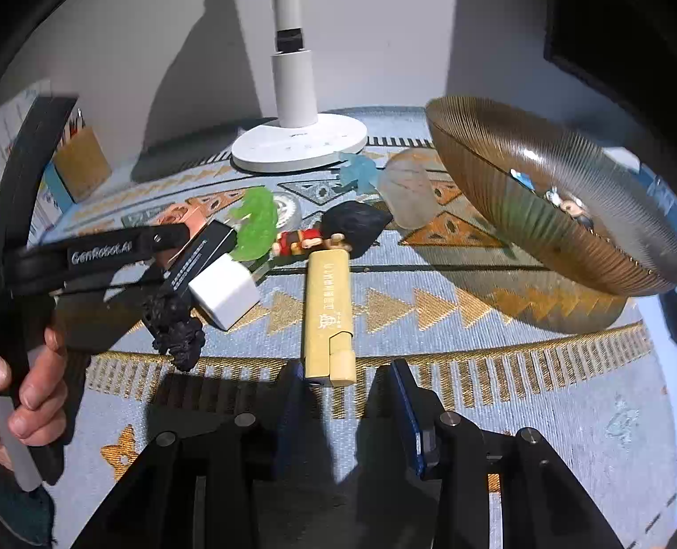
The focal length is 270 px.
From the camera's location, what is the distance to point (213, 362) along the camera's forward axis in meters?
0.129

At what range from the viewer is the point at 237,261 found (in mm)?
142

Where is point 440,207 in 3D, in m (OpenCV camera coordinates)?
(0.082, -0.055, 0.206)

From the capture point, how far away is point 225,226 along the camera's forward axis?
15.5 centimetres

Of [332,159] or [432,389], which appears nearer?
[432,389]

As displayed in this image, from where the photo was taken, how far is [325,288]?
0.143m

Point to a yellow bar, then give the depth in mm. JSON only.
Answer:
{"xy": [327, 303], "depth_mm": 137}

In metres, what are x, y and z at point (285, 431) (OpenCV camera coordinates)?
(-0.016, 0.047, 0.071)

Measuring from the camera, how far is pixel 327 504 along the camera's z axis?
83 millimetres

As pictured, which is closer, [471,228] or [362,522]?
[362,522]

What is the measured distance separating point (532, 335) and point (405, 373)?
9.4cm

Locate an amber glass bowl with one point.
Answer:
[541,196]

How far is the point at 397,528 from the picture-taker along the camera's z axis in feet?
0.242

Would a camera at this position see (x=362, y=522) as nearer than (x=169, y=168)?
Yes

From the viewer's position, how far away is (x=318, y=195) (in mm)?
221

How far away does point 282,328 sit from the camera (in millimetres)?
142

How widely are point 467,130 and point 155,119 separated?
0.458 meters

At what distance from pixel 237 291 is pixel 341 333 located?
57 mm

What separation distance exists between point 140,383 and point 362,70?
0.417 m
